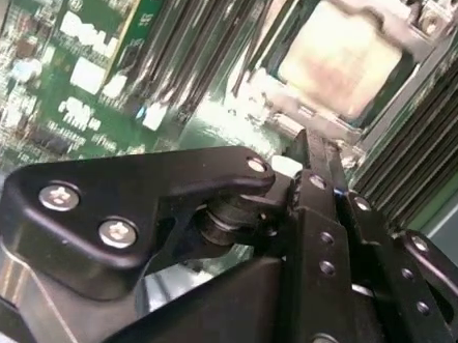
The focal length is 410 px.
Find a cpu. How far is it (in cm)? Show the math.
Location: (343, 57)
Endpoints: (313, 101), (368, 17)
Size in the image = sqrt((368 - 313)^2 + (101 - 17)^2) = 100 px
Real size ≈ 4.3 cm
Depth = focal length * real size / size in the image = 410 * 4.3 / 100 = 17.6 cm
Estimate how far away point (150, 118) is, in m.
0.18
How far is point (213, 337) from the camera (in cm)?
6.4
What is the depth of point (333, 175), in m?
0.14
